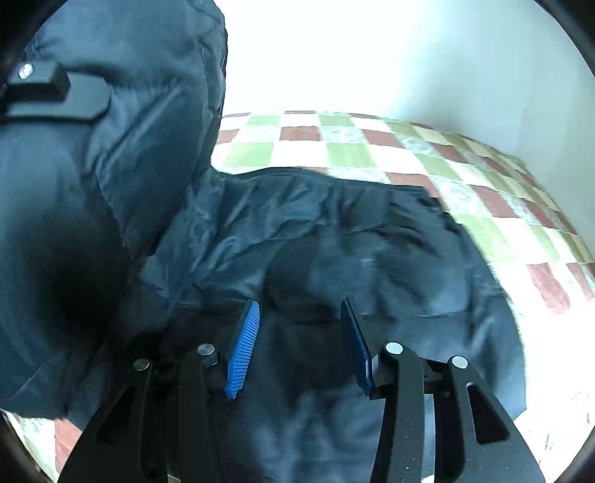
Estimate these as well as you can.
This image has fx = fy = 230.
farther from camera: the spot at (314, 302) than the spot at (307, 55)?
no
farther from camera: the spot at (482, 302) than the spot at (346, 123)?
no
farther from camera: the spot at (378, 314) than the spot at (343, 81)?
no
In this picture, how far from the camera is the spot at (383, 98)? Report lengths in inches.
23.0
Tell me the distance between the spot at (482, 302) and the spot at (346, 123). Report lengths in inches.
21.3
Give me the direct distance from the spot at (383, 98) to the spot at (314, 302). Report lengths in inches.
28.4
distance the spot at (343, 81) and the spot at (378, 314)
Report lengths in inches.
28.0
